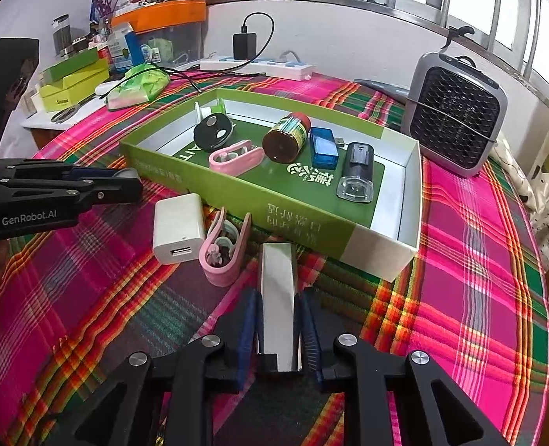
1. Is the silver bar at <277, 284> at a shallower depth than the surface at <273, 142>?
Yes.
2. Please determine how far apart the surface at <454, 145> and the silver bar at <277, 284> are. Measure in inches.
9.7 inches.
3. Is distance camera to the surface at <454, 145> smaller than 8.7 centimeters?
No.
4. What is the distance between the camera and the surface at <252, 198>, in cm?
14.0 centimeters.
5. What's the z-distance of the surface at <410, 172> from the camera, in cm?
19.0 centimeters.
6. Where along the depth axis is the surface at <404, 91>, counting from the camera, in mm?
367 millimeters.
